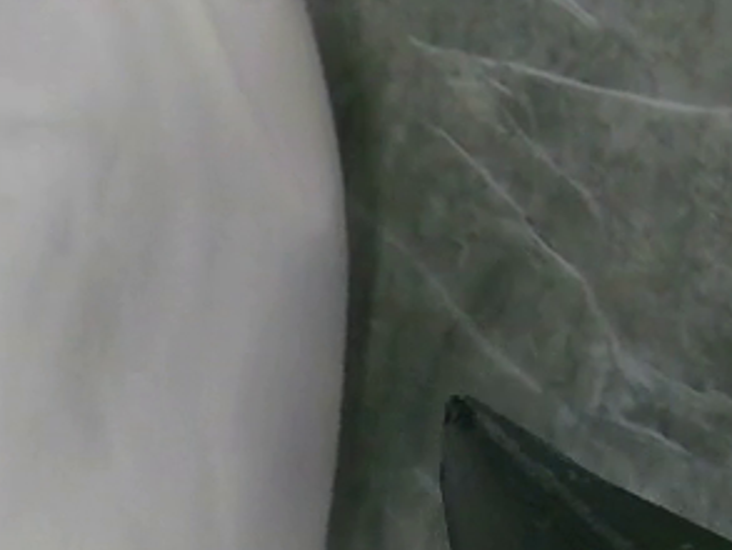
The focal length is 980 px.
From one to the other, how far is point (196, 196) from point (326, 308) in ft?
0.16

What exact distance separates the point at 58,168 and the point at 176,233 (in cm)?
4.2

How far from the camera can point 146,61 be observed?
275 mm

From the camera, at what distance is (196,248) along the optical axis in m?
0.26

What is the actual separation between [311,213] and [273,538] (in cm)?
8.4

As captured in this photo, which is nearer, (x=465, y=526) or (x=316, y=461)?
(x=465, y=526)

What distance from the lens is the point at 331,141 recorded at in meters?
0.26

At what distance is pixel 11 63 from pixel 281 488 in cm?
14.7

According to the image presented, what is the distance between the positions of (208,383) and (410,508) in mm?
62

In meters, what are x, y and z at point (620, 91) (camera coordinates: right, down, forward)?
(0.066, -0.048, 0.268)

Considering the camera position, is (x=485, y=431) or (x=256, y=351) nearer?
(x=485, y=431)

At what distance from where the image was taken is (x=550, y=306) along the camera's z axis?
0.851ft

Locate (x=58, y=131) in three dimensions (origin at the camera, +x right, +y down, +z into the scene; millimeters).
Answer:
(-89, -42, 275)

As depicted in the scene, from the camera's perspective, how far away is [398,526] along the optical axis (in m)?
0.25

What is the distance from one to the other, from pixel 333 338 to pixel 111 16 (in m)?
0.12

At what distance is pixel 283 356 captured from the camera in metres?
0.25

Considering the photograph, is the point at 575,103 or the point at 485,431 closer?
the point at 485,431

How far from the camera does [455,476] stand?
0.14 metres

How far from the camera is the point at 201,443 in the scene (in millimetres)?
256

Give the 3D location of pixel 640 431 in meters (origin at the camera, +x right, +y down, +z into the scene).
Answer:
(0.067, 0.039, 0.252)

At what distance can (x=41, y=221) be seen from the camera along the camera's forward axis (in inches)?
10.65
